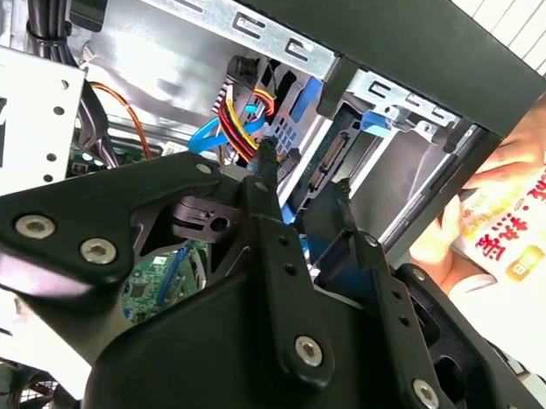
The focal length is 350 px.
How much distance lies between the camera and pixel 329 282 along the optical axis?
0.393 ft

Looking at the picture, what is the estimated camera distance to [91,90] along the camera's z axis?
0.155 metres

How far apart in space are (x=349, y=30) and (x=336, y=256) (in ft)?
0.281

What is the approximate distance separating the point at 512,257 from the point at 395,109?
0.615m

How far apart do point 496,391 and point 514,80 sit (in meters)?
0.165

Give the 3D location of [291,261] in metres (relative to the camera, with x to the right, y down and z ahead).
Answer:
(0.004, 0.014, 0.084)

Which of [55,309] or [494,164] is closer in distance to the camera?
[55,309]

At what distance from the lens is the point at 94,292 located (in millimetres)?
61

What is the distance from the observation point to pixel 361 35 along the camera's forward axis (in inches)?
5.33

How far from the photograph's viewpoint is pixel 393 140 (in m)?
0.267

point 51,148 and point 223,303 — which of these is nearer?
point 223,303

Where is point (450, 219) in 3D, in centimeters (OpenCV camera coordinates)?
(22.9, 1.9, 44.6)

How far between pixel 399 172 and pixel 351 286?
0.578 feet

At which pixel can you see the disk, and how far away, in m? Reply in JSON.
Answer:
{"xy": [334, 157], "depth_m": 0.197}

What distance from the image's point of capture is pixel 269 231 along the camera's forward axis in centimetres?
9.1

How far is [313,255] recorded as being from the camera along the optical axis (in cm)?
13.6

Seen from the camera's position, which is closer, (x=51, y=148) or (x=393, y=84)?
(x=51, y=148)

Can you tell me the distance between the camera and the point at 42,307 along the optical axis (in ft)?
0.199
